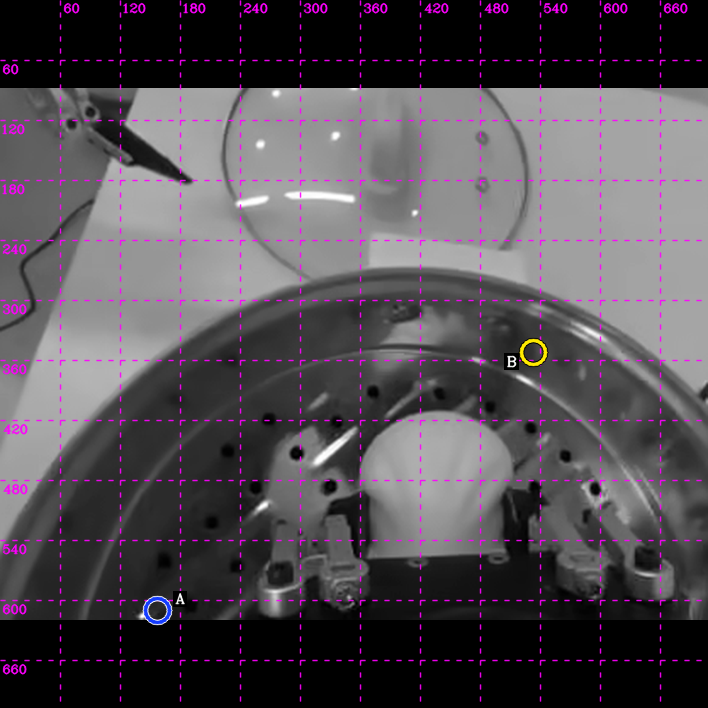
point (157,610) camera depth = 23.9 centimetres
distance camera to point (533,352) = 24.6 centimetres
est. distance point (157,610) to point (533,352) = 19.5 centimetres
